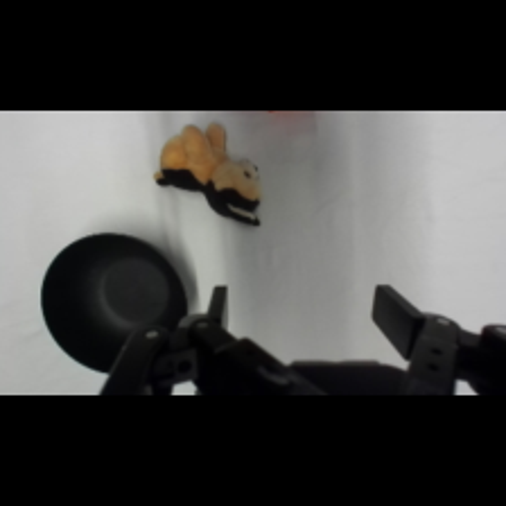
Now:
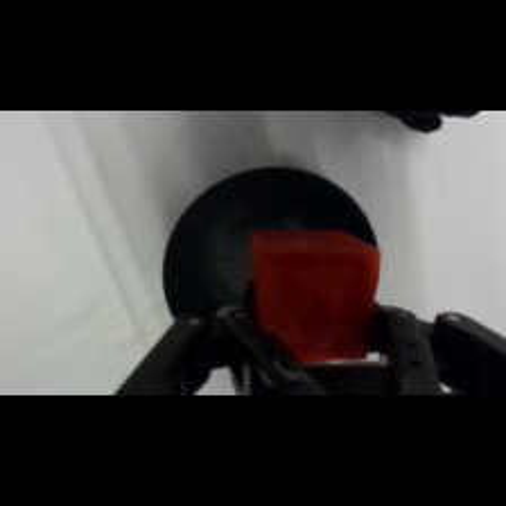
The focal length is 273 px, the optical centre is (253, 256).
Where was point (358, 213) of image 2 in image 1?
[174, 272]
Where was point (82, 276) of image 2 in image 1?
[7, 281]
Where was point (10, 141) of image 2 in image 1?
out of view
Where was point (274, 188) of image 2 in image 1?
[137, 245]
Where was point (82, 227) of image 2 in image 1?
[14, 247]
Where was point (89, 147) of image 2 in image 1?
[29, 198]
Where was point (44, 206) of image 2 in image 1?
out of view
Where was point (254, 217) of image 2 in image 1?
[131, 261]
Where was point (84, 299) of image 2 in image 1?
[5, 297]
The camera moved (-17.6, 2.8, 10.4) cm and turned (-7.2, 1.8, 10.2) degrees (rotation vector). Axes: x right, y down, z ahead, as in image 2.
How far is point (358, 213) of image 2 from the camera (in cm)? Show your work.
Same point in image 1: (174, 272)
Lens distortion: small
Corrected for the turn = (174, 272) rotated by (7.2, -1.8, -10.2) degrees = (166, 252)
Disparity in x = 166 − 358 = -192 px
Pixels from centre = 166 − 253 = -87 px
Depth = (focal length × move right − pixels from centre × move ahead) / disparity = (273 × (-17.6) − (-87) × 10.4) / (-192) = (-4804.8 − (-904.8)) / (-192) = -3900 / (-192) = 20.3 cm
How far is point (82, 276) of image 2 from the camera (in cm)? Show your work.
Same point in image 1: (7, 281)
Lens distortion: small
Corrected for the turn = (7, 281) rotated by (7.2, -1.8, -10.2) degrees = (0, 292)
Disparity in x = 0 − 82 = -82 px
Pixels from centre = 0 − 253 = -253 px
Depth = (focal length × move right − pixels from centre × move ahead) / disparity = (273 × (-17.6) − (-253) × 10.4) / (-82) = (-4804.8 − (-2631.2)) / (-82) = -2173.6 / (-82) = 26.5 cm
